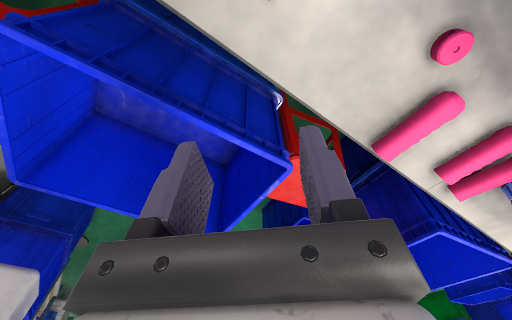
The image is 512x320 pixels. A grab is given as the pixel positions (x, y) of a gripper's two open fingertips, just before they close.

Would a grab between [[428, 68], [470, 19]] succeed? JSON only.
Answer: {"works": true}

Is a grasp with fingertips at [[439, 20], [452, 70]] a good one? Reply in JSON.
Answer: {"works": true}

